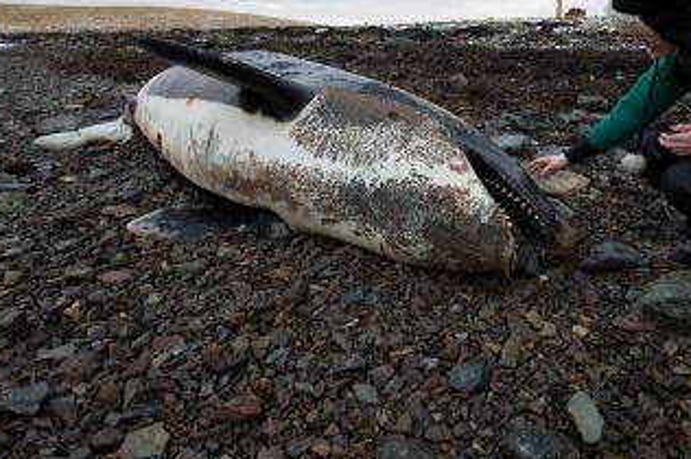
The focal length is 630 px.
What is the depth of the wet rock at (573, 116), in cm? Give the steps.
Edge pixels: (556, 116), (588, 116)
True span ≈ 30.3 cm
Span in pixels = 588 − 556 = 32 px
Depth = focal length × true span ÷ span in pixels = 630 × 30.3 ÷ 32 = 596.5 cm
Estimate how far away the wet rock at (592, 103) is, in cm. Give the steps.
Edge pixels: (575, 102), (609, 103)
True span ≈ 34.3 cm
Span in pixels = √((609 − 575)² + (103 − 102)²) = 34 px
Depth = focal length × true span ÷ span in pixels = 630 × 34.3 ÷ 34 = 635.6 cm
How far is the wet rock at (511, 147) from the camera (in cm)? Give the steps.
Edge pixels: (492, 138), (534, 140)
True span ≈ 33.1 cm
Span in pixels = √((534 − 492)² + (140 − 138)²) = 42 px
Depth = focal length × true span ÷ span in pixels = 630 × 33.1 ÷ 42 = 496.5 cm
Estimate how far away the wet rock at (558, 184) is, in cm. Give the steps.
Edge pixels: (540, 189), (587, 177)
True span ≈ 31.6 cm
Span in pixels = √((587 − 540)² + (189 − 177)²) = 49 px
Depth = focal length × true span ÷ span in pixels = 630 × 31.6 ÷ 49 = 406.3 cm
